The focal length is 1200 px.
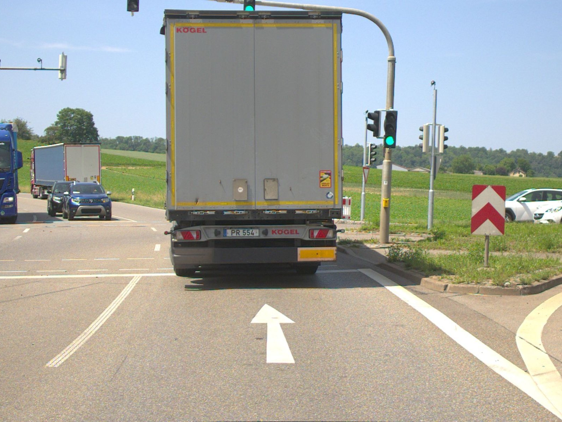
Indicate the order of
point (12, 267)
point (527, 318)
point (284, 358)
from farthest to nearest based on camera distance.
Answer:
point (12, 267), point (527, 318), point (284, 358)

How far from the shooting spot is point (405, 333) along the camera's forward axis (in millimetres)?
12693

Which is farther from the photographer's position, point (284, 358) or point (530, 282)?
point (530, 282)

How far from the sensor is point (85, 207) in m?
50.1

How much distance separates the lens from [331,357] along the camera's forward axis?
10839mm

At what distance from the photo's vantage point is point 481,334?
41.6ft

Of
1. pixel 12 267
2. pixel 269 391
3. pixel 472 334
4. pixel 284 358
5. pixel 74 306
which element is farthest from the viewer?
pixel 12 267

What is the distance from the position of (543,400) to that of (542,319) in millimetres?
5249

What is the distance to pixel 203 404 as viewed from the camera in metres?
8.53

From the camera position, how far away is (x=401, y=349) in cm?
1142

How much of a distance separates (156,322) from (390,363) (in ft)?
12.2

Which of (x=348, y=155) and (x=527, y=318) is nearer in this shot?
(x=527, y=318)

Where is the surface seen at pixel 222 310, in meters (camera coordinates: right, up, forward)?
(-0.72, -1.20, 14.66)

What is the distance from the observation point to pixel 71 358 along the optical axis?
1065 centimetres

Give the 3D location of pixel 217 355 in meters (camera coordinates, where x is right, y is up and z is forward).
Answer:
(-0.58, -1.31, 11.00)

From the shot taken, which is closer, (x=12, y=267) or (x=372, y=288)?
(x=372, y=288)

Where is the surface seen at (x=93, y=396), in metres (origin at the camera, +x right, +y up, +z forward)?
(-1.36, -1.33, 8.74)

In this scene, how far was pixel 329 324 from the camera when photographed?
13305 millimetres

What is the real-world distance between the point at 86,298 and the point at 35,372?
6471mm

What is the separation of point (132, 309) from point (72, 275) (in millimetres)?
5610

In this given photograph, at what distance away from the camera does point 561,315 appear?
14.3m

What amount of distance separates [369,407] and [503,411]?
3.06 feet

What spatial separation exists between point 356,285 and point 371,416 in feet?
32.1
